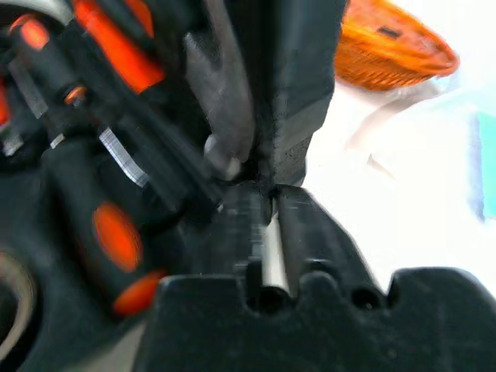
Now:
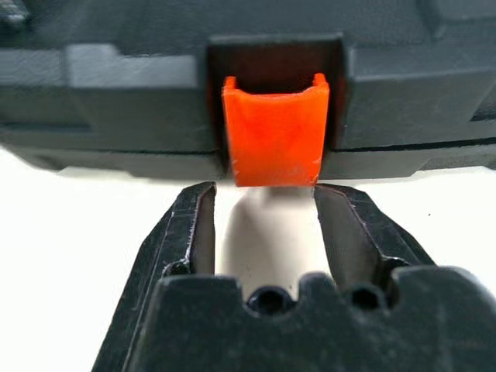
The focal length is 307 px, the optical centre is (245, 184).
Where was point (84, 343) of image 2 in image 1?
out of view
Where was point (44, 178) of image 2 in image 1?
out of view
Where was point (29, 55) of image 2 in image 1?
out of view
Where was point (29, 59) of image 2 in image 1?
out of view
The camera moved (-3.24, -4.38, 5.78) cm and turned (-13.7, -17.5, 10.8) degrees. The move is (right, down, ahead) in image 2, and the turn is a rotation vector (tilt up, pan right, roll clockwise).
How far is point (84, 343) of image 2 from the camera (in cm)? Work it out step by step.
In image 1: out of view, so can't triangulate
Depth by eye ≈ 10.4 cm
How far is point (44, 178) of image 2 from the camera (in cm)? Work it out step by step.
In image 1: out of view, so can't triangulate
Depth by eye ≈ 13.3 cm
